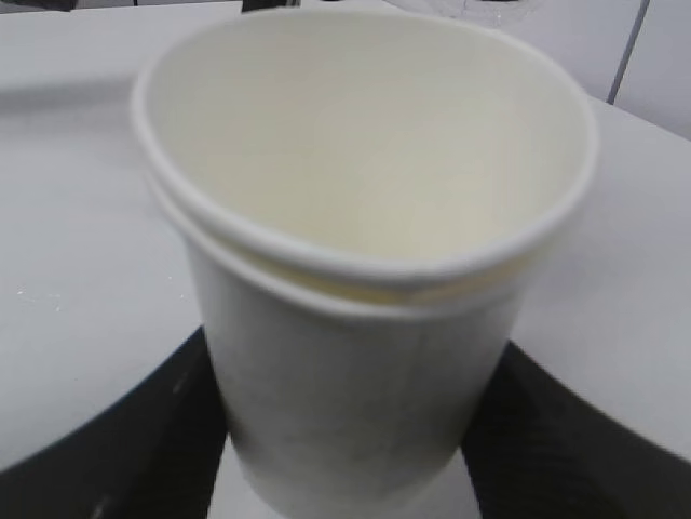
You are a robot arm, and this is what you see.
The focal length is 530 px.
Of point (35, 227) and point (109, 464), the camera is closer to point (109, 464).
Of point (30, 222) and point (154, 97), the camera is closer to point (154, 97).
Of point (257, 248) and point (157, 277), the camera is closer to point (257, 248).
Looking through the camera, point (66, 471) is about 6 centimeters away.
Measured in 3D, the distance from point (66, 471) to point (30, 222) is 25 centimeters.
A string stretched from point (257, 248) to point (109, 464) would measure 3 centimeters.
